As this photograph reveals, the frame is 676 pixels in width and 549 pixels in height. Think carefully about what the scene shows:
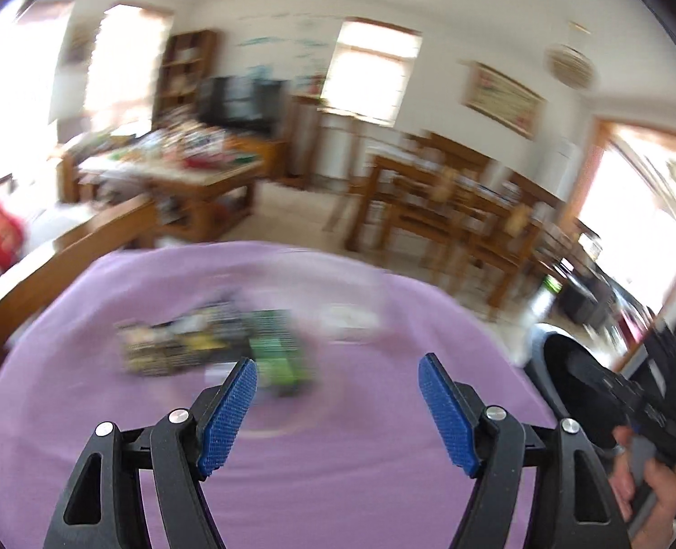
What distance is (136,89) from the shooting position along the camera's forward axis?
7.986 feet

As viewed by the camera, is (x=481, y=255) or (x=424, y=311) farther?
(x=481, y=255)

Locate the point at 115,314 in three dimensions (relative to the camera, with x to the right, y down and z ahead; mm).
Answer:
(-216, 35, 207)

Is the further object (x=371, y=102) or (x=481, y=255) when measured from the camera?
(x=371, y=102)

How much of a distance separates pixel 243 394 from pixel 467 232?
6.624ft

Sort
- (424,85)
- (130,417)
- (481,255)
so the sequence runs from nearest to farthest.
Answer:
(130,417) → (481,255) → (424,85)

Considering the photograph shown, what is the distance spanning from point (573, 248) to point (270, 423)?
319.8 cm

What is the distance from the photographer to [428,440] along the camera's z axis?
191 millimetres

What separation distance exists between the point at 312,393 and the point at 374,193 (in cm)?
185.2

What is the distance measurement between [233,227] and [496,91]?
11.345ft

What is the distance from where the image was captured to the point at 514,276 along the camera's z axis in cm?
173.0

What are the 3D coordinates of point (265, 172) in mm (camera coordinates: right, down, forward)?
(-860, -1217, 3098)

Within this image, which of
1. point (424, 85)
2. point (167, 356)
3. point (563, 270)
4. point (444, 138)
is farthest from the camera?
point (424, 85)

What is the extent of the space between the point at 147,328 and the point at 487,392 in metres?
0.343

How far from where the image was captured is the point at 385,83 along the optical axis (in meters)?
2.860

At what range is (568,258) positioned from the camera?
2.192 m

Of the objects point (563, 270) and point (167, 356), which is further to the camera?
point (563, 270)

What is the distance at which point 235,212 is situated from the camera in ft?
6.480

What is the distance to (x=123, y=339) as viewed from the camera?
18.9 cm

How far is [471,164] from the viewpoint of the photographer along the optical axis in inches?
53.52

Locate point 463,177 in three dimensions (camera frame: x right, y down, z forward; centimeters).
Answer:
(72.4, -56.8, 143.6)

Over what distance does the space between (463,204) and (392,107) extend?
86.43 inches

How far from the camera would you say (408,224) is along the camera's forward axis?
67.22 inches
